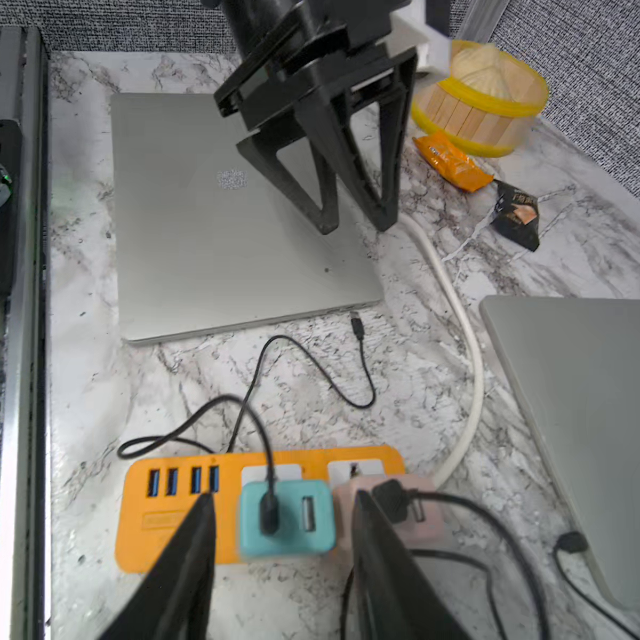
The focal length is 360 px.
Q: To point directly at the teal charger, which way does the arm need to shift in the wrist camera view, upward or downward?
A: down
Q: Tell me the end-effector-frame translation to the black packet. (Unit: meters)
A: right 0.251, up 0.000, forward 0.337
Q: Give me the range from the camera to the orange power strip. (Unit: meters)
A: 0.192
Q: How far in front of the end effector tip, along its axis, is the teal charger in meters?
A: 0.033
